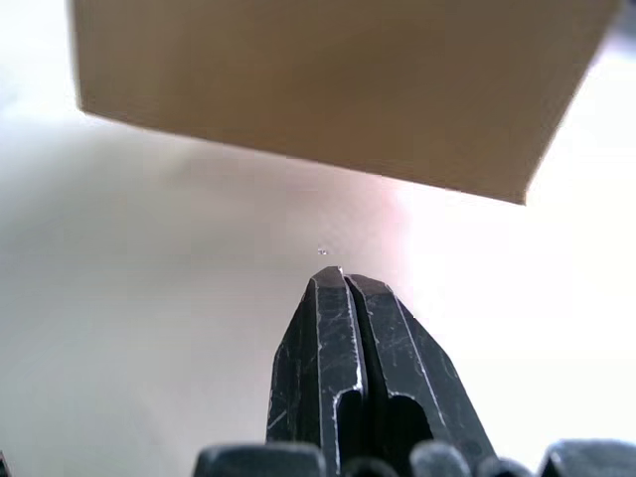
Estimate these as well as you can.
the point at (341, 229) camera depth: 19 cm.
distance from camera to the point at (364, 298): 8 cm.
estimated depth of the point at (446, 357): 7 cm.
viewer distance to the point at (357, 335): 7 cm.
